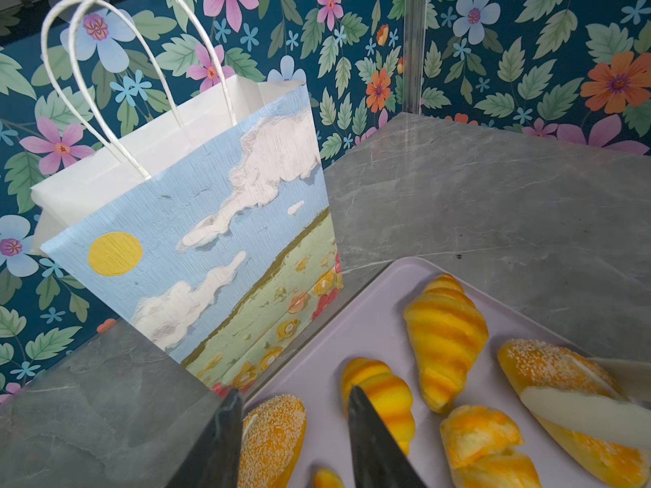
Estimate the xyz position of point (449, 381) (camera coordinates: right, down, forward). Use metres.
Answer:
(0.119, 0.127, 0.282)

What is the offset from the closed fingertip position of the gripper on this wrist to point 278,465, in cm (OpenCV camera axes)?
(-3.2, 13.5, 14.8)

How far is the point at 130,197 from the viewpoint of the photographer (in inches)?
6.21

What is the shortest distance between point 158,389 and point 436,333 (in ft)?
1.186

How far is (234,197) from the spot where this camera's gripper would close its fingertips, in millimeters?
161

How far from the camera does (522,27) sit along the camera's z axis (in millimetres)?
544

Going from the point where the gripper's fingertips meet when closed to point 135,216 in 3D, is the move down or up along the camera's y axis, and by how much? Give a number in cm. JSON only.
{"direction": "up", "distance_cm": 6.8}

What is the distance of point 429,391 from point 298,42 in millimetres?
550

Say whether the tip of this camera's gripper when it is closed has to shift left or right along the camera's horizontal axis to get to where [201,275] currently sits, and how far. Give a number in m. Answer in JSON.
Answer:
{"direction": "left", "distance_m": 0.093}

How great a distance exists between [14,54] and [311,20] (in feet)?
1.428

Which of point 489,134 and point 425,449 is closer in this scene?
point 425,449

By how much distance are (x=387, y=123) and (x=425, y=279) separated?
1.505 feet

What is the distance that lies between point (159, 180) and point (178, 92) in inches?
12.79

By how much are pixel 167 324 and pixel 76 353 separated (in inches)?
15.86

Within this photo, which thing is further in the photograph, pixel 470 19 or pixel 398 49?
pixel 398 49

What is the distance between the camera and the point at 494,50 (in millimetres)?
591

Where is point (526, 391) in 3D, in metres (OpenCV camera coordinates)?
(0.174, 0.121, 0.259)

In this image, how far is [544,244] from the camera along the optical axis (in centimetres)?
40.3

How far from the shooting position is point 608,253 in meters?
0.379

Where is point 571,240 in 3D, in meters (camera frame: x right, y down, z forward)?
(0.322, -0.004, 0.401)

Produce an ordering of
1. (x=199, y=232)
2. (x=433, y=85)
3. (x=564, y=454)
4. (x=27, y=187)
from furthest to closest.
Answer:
(x=433, y=85) > (x=27, y=187) > (x=564, y=454) > (x=199, y=232)

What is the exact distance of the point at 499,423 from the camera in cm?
24.2

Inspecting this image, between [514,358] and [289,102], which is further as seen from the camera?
[514,358]

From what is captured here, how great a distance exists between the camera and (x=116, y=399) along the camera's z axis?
13.78 inches

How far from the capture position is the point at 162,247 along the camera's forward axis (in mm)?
184

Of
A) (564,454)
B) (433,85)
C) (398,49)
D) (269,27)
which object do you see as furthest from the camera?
(433,85)

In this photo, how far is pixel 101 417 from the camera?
33.6 centimetres
